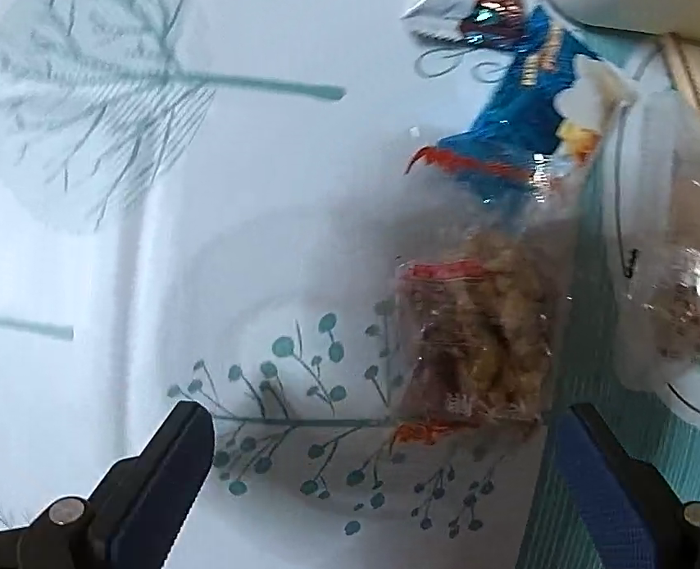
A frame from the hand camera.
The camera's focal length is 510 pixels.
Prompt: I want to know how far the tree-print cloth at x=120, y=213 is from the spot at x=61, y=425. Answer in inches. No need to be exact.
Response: 3 in.

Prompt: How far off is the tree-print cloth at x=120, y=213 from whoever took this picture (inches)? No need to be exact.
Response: 6 in.

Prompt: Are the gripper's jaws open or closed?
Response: Open

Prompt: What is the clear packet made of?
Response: It seems to be made of thin, transparent plastic.

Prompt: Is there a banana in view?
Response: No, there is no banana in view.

